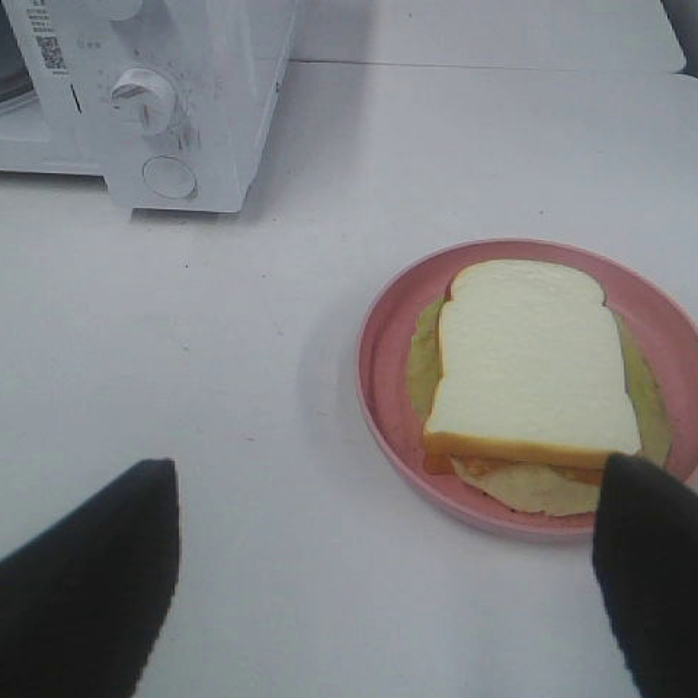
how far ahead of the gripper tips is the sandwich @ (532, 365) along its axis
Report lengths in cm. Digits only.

25.5

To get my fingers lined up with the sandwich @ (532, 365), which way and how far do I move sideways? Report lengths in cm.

8.4 right

